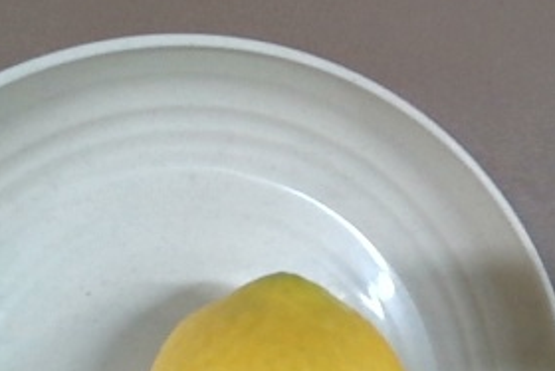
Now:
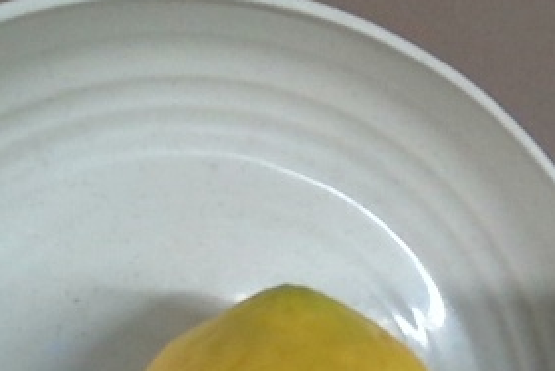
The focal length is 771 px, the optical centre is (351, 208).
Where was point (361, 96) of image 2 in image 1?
[309, 111]
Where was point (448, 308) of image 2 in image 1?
[397, 280]
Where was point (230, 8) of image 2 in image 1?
[193, 51]
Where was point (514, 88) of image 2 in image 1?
[448, 89]
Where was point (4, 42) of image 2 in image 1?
[15, 96]
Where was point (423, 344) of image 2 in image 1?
[378, 311]
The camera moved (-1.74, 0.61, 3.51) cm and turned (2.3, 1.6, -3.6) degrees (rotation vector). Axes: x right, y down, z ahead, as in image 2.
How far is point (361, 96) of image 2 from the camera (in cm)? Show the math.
Same point in image 1: (309, 111)
Lens distortion: small
With the camera's turn undone = (309, 111) rotated by (-2.3, -1.6, 3.6) degrees = (293, 139)
Shift in x = 293 − 361 = -68 px
Pixels from centre = 293 − 351 = -58 px
Depth = (focal length × move right − pixels from centre × move ahead) / shift = (771 × (-1.74) − (-58) × 3.51) / (-68) = (-1341.54 − (-203.58)) / (-68) = -1137.96 / (-68) = 16.7 cm
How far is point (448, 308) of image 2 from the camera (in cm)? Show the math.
Same point in image 1: (397, 280)
Lens distortion: small
With the camera's turn undone = (397, 280) rotated by (-2.3, -1.6, 3.6) degrees = (370, 313)
Shift in x = 370 − 448 = -78 px
Pixels from centre = 370 − 351 = 19 px
Depth = (focal length × move right − pixels from centre × move ahead) / shift = (771 × (-1.74) − 19 × 3.51) / (-78) = (-1341.54 − 66.69) / (-78) = -1408.23 / (-78) = 18.1 cm
